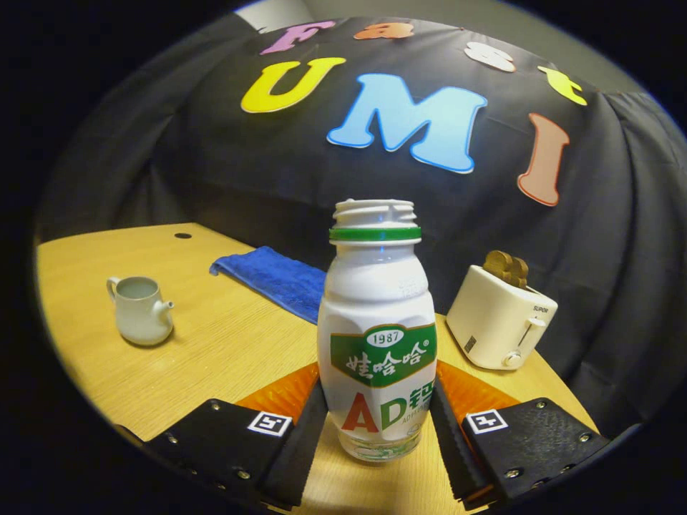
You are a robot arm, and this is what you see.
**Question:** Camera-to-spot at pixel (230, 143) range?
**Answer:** The range from the camera to the spot at pixel (230, 143) is 58.0 centimetres.

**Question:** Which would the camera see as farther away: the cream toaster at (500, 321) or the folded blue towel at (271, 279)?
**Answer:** Comparing the folded blue towel at (271, 279) and the cream toaster at (500, 321), the more distant object is the folded blue towel.

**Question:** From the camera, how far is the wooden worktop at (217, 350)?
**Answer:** The wooden worktop at (217, 350) sits 23.5 centimetres from the camera.

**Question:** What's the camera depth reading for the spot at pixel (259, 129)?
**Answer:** The distance from the camera to the spot at pixel (259, 129) comes out to 54.6 centimetres.

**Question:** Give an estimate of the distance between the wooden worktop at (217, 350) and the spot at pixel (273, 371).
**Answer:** The distance of the wooden worktop at (217, 350) from the spot at pixel (273, 371) is about 7.9 centimetres.

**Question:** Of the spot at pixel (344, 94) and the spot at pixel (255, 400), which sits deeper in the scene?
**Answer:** Of the pair the spot at pixel (344, 94) and the spot at pixel (255, 400), the one farther out is the spot at pixel (344, 94).

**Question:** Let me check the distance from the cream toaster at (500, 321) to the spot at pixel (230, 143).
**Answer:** The straight-line distance between the cream toaster at (500, 321) and the spot at pixel (230, 143) is 86.0 centimetres.

